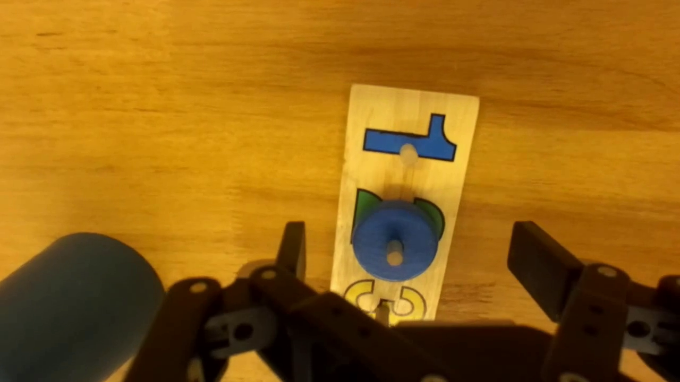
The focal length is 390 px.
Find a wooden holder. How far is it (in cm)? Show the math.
Position in the image: (451, 138)
Endpoints: (339, 199), (457, 212)
Size in pixels = sqrt((457 - 339)^2 + (212 - 199)^2) = 119 px
Real size ≈ 5.6 cm
Depth = focal length * real size / size in pixels = 390 * 5.6 / 119 = 18.4 cm
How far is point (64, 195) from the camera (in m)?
0.207
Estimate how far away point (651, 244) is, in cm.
18.0
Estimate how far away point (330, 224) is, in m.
0.195
